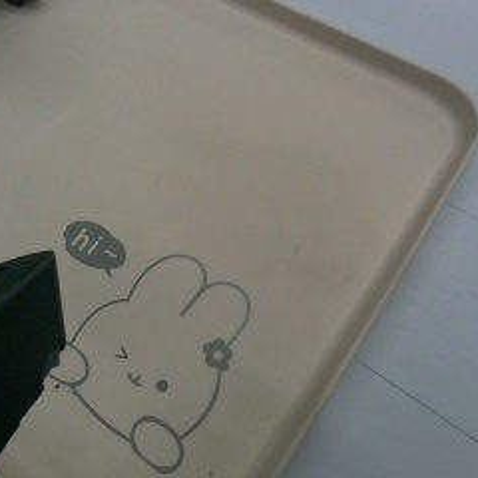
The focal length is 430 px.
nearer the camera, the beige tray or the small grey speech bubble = small grey speech bubble
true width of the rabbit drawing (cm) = 6.1
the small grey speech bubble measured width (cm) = 1.9
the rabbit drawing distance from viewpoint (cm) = 17.0
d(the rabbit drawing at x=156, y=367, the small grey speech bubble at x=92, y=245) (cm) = 6.3
